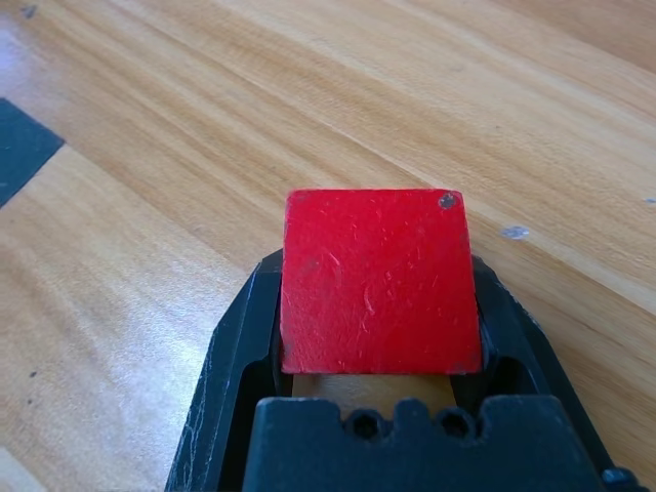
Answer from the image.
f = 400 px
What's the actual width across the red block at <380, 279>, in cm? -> 4.3 centimetres.
